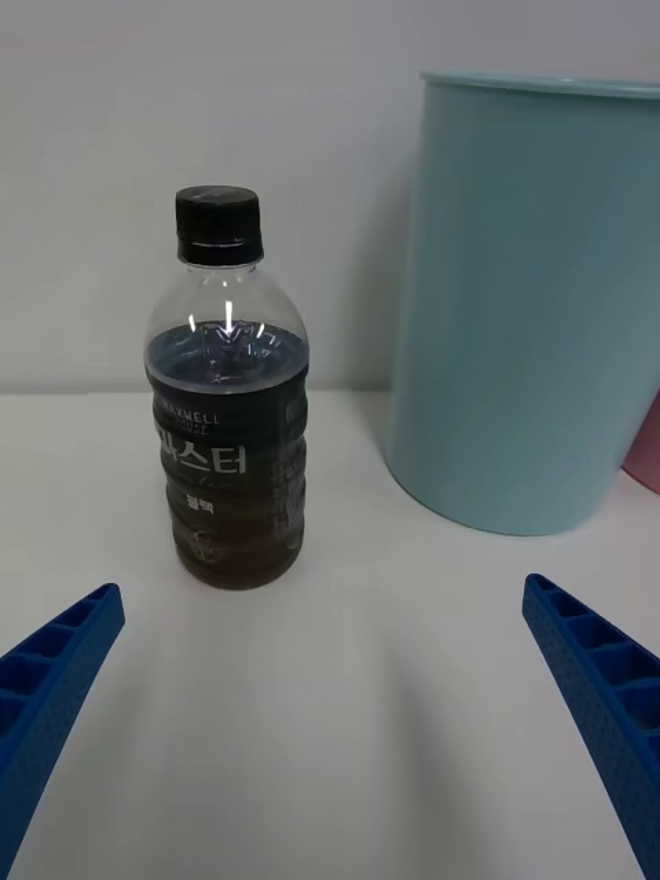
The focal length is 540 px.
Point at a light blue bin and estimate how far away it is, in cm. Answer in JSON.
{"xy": [531, 296], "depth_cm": 24.4}
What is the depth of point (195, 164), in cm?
35.2
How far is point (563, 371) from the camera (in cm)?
25.9
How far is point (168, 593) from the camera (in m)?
0.27
